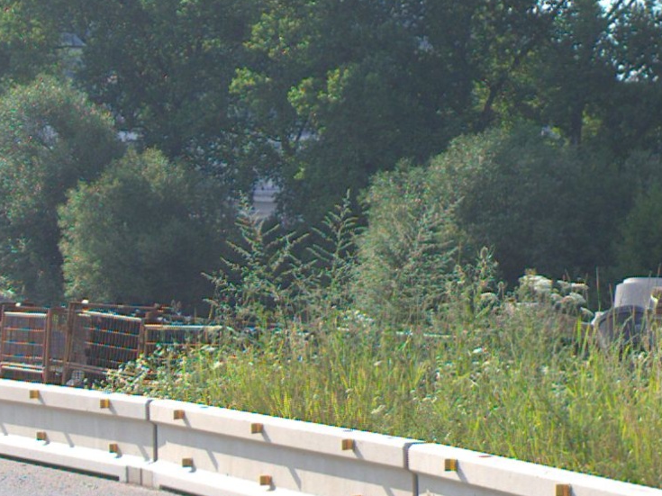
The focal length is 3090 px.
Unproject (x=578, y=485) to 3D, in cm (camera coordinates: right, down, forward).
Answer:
(100, 96, 1256)

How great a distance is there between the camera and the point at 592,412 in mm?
13948

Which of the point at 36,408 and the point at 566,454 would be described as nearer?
the point at 566,454

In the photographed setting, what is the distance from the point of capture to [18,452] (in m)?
20.6

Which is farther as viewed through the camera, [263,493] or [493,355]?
[493,355]

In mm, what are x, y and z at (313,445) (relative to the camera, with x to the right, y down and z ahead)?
(-88, 999, 15717)

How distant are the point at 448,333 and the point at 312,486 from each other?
8.02ft

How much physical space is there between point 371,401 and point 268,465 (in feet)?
2.89

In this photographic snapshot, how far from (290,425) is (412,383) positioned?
3.12ft

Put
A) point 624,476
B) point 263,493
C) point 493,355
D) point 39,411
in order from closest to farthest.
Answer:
point 624,476 < point 263,493 < point 493,355 < point 39,411

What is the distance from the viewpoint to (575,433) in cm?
1369

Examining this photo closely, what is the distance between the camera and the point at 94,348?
21826 mm

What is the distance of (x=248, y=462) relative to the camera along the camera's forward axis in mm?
16847

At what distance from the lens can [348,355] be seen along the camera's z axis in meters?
17.6

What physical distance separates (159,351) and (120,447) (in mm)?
1927

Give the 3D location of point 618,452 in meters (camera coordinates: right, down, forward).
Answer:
(1.24, 0.88, 13.33)

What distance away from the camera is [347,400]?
1643 centimetres

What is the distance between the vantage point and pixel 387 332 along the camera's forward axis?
17.9 metres

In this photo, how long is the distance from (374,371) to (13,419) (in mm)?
4388

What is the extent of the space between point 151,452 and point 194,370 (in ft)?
1.89

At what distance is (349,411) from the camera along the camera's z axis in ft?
54.7

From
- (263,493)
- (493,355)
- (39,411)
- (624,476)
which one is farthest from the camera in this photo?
(39,411)

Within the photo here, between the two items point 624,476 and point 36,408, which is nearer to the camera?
point 624,476
